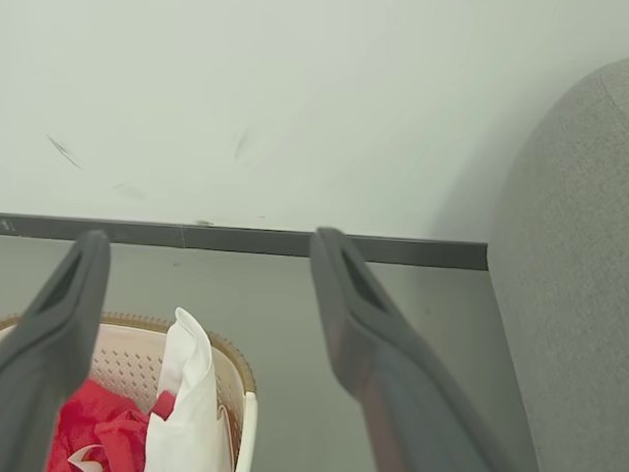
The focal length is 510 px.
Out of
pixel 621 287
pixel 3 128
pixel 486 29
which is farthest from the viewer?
pixel 3 128

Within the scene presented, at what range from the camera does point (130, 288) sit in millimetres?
694

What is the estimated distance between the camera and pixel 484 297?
716 millimetres

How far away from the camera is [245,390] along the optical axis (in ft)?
1.392

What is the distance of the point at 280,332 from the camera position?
0.653 metres

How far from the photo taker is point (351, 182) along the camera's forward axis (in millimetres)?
657

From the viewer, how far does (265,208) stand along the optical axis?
696mm

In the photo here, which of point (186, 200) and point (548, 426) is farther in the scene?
point (186, 200)

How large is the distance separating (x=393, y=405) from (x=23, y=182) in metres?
0.771

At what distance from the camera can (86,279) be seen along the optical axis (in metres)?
0.087

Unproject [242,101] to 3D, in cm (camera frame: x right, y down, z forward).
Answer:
(-8.1, -15.7, 58.5)

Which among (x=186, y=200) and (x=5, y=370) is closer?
(x=5, y=370)

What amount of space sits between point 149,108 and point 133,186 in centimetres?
13.3

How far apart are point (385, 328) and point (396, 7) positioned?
1.604ft

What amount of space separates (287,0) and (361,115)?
0.151m

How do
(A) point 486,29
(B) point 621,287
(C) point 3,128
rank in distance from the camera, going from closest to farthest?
(B) point 621,287 → (A) point 486,29 → (C) point 3,128

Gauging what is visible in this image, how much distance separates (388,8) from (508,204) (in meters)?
0.224

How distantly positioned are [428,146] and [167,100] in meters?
0.304

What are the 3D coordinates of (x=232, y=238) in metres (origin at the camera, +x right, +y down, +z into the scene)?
(-0.117, 0.003, 0.737)

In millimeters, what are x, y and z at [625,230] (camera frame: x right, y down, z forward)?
(187, -4, 365)

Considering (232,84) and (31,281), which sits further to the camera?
(31,281)

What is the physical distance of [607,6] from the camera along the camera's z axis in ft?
1.654

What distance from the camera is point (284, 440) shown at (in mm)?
552
